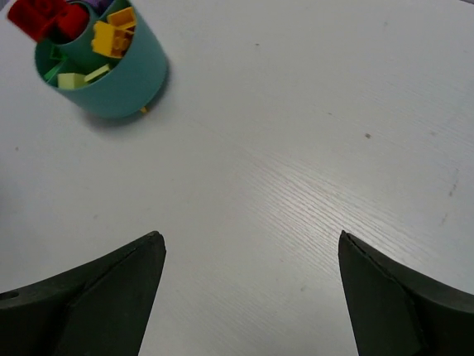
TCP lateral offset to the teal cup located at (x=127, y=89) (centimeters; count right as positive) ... -17.0
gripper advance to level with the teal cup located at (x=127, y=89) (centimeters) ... 28.9
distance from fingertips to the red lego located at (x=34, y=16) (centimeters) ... 40.8
